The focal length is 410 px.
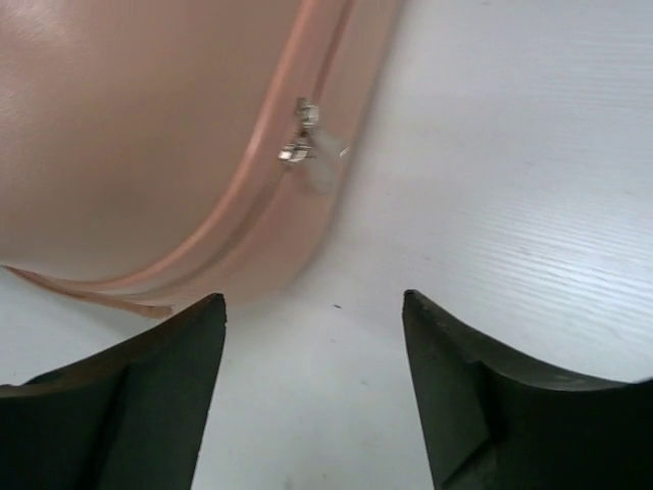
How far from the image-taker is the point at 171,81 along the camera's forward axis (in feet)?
0.462

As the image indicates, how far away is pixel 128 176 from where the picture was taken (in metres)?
0.144

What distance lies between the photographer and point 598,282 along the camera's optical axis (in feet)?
0.745

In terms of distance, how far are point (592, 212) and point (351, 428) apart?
198 mm

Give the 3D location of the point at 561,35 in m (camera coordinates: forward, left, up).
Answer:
(0.276, -0.161, 0.147)

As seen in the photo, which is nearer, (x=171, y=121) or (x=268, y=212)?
(x=171, y=121)

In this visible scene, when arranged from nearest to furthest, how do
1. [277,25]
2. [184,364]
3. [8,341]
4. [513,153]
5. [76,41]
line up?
[184,364] → [76,41] → [277,25] → [513,153] → [8,341]

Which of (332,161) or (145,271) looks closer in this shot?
(145,271)

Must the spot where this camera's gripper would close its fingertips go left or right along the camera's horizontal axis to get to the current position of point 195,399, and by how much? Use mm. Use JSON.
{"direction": "left", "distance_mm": 32}

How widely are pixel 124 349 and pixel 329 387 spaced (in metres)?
0.195

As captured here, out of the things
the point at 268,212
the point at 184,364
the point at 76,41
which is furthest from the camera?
the point at 268,212

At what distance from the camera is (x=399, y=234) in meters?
0.279

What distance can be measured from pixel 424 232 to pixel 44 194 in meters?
0.212

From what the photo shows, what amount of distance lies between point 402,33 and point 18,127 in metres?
0.287

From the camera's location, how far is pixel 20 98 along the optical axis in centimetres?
12.6

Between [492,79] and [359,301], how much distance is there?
0.184m

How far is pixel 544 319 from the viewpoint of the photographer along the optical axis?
0.762 feet

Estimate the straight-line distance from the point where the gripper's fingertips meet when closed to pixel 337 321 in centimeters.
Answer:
13.4

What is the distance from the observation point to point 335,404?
0.863ft

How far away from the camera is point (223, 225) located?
17.1 centimetres

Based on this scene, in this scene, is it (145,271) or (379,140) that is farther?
(379,140)

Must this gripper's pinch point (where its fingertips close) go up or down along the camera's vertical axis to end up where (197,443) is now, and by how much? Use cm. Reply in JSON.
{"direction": "down", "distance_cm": 3.6}

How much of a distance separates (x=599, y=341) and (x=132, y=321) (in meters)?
0.343

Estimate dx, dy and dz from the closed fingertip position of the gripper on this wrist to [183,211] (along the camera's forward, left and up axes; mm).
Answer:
(11, 53, 34)

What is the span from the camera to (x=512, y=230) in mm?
253

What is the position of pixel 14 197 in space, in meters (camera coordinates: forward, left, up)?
(0.135, 0.106, 0.017)

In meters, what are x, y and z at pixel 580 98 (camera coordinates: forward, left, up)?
(0.259, -0.164, 0.097)
